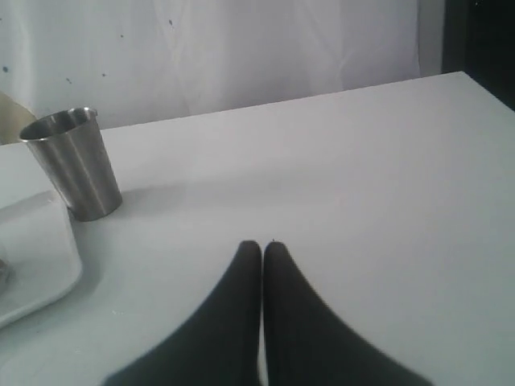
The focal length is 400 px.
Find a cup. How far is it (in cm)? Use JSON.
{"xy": [63, 140], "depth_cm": 43.3}
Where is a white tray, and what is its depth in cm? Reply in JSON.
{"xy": [38, 247], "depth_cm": 46.4}
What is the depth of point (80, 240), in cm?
46.6
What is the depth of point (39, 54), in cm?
70.9
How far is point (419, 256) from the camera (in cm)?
34.8
